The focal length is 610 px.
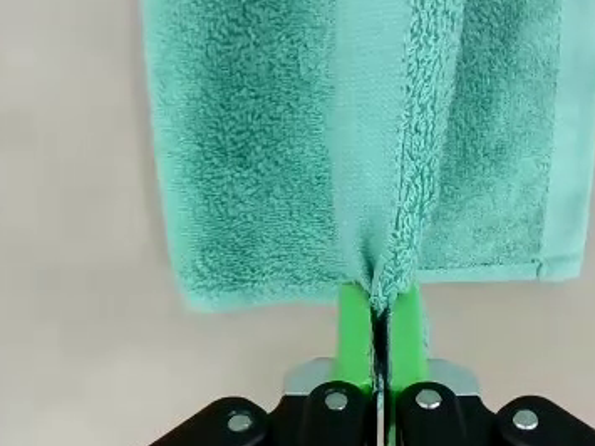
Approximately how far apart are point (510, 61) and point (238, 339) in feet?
0.518

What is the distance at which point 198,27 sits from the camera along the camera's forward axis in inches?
8.25

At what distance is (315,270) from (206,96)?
0.080 meters

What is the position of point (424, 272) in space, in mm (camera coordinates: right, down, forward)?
(51, 20, 241)

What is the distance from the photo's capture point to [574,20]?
0.664ft

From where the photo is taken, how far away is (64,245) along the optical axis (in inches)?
9.69

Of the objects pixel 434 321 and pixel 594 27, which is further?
pixel 434 321

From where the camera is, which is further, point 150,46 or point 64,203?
point 64,203

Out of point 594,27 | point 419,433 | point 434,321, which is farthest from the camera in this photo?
point 434,321

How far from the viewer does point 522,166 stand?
0.732 feet

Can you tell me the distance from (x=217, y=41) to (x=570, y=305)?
18.3 centimetres

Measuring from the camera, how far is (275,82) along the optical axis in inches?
8.48

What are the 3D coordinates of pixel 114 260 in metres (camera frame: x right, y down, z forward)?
(-0.076, 0.016, 0.247)

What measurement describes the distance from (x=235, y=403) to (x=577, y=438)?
6.0 cm

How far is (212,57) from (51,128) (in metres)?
0.073

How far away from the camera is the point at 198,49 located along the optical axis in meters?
0.212

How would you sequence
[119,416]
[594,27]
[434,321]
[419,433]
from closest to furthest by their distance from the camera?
[419,433] < [594,27] < [434,321] < [119,416]

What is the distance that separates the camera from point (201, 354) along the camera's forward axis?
10.30 inches

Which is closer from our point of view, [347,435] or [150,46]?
[347,435]

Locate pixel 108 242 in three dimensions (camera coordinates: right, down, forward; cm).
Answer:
(-7.8, 0.9, 24.4)

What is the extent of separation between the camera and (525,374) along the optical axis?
10.23 inches

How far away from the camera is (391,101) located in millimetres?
129

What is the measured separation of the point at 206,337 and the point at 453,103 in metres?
0.141
